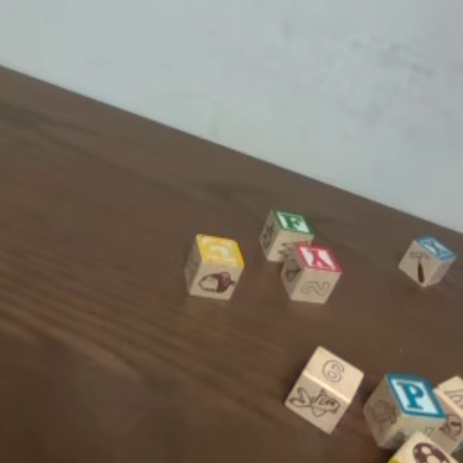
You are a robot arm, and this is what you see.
Question: Is the pale yellow-faced cube @ 213,267 found to the left or right of the plain-faced cube @ 330,379 in this wrist-cam image?
Answer: left

Question: The spot occupied by the blue-faced cube @ 402,406 is where the plain-faced cube @ 330,379 needs to end up; what move in the camera's left/right, up/down and forward/back directions gets it there?
Answer: right 4.0 cm; down 1.5 cm; forward 0.0 cm

Question: Would you say the plain-faced cube @ 330,379 is wider than 5 cm? Return a boolean.
Answer: false

Question: On the screen, which way vertically is the pale yellow-faced cube @ 213,267 from the plain-faced cube @ 330,379? Up or down?
Answer: up

Question: Is the pale yellow-faced cube @ 213,267 narrow enough for a 8 cm grip? Return a boolean.
Answer: true

